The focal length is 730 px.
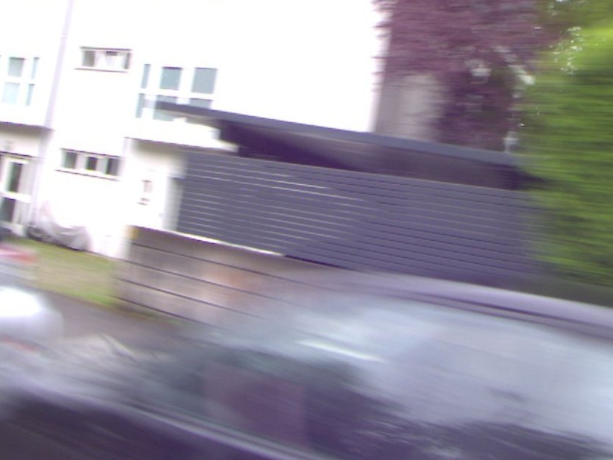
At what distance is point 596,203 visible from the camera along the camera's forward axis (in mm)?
5787

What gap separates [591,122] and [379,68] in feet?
28.9

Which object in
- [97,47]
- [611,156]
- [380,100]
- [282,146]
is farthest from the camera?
[97,47]

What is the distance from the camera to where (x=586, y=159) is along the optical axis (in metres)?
5.83

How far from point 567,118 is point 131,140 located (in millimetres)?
14850

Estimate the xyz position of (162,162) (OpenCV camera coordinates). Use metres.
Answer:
(-3.54, -1.63, 18.58)

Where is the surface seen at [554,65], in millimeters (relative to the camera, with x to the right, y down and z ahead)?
(2077, -1324, 6012)

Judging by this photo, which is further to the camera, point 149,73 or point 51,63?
point 51,63

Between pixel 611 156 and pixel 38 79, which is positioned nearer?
pixel 611 156

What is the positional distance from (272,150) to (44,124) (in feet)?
41.4

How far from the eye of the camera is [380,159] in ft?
30.2

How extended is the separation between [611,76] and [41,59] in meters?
17.9

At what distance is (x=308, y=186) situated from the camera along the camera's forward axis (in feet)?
26.6

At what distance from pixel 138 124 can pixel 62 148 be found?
3.35m

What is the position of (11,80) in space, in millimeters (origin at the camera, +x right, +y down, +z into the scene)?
(-8161, -4006, 21015)

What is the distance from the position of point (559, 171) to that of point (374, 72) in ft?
32.8

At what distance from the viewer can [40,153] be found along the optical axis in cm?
2085

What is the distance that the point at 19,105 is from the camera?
67.3 ft

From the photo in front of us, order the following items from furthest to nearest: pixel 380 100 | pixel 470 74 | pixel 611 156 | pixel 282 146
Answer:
pixel 380 100 > pixel 470 74 > pixel 282 146 > pixel 611 156

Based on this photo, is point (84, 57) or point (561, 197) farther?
point (84, 57)

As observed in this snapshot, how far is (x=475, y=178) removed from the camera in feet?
28.4

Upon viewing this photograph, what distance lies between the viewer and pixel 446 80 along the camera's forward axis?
45.9 feet

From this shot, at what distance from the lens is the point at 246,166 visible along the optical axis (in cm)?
867
